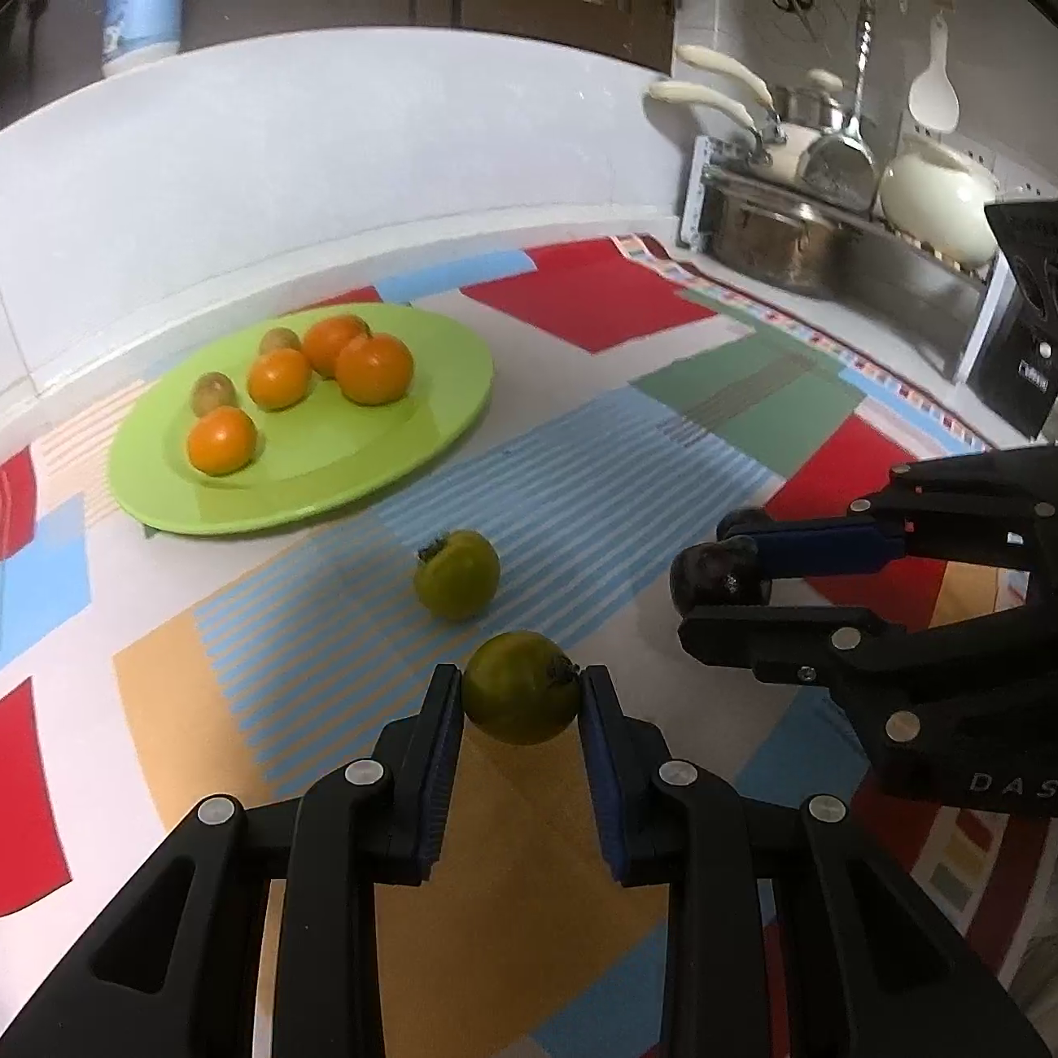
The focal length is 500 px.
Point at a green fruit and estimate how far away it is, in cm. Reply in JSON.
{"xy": [518, 681], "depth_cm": 10.8}
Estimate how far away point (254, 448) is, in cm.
20.7
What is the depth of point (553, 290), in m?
0.380
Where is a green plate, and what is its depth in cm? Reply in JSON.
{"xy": [329, 449], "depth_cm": 22.1}
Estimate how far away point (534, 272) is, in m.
0.403
